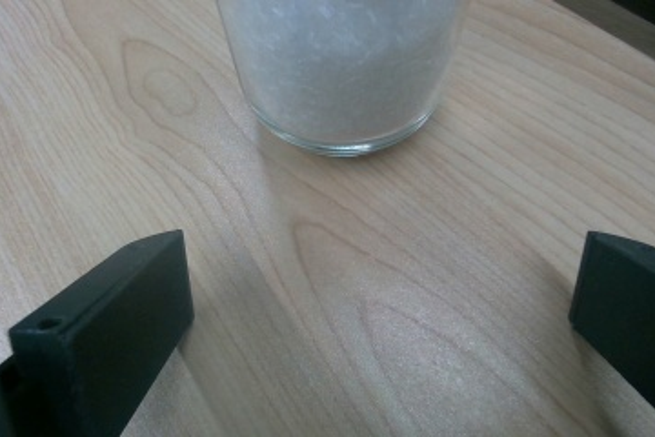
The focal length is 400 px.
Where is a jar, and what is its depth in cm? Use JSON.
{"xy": [341, 60], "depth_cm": 7.2}
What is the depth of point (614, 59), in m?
0.123
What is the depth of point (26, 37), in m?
0.129
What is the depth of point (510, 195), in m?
0.101
